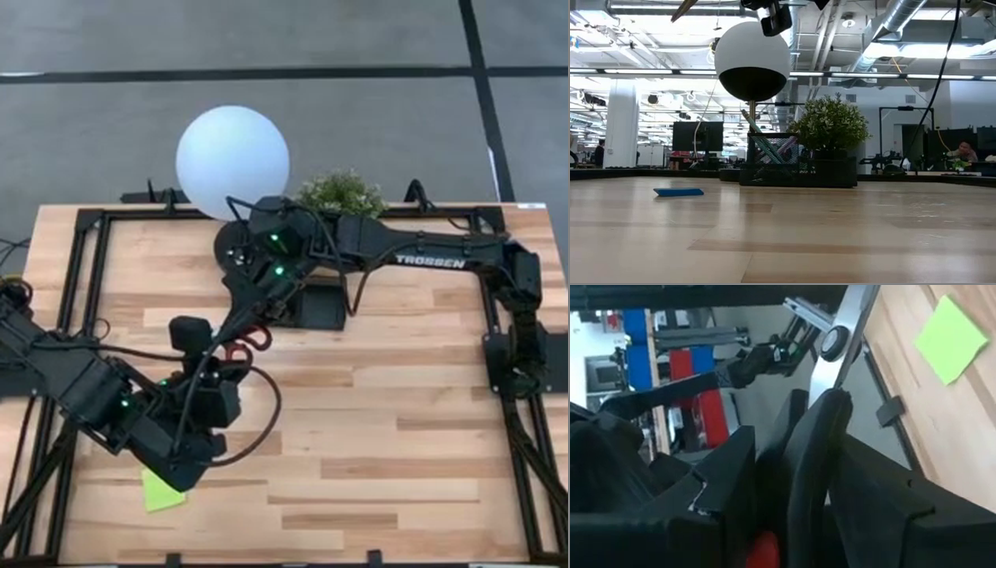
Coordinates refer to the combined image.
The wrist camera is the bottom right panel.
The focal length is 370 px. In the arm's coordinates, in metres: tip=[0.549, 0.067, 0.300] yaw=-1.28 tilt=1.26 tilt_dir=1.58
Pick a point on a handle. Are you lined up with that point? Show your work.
Handle: at (851, 311)
Where the gripper would land if lowered straight down: (790, 439)
Gap right in the image ≈ -0.001 m
Gap up in the image ≈ 0.038 m
Image right, in the arm's axes = (cos(yaw), sin(yaw)) = (cos(-1.28), sin(-1.28)) = (0.287, -0.958)
Image up, in the arm's axes = (-sin(yaw), cos(yaw)) = (0.958, 0.287)
Move = gap right * image right + gap up * image up = -0.001 * (0.287, -0.958) + 0.038 * (0.958, 0.287) = (0.036, 0.012) m
Target = tip + move = (0.549, 0.067) + (0.036, 0.012) = (0.585, 0.079) m
Distance to move = sqrt(0.036^2 + 0.012^2) = 0.038 m
Lined up (within 0.02 m)? 0.038 >= 0.02, so no
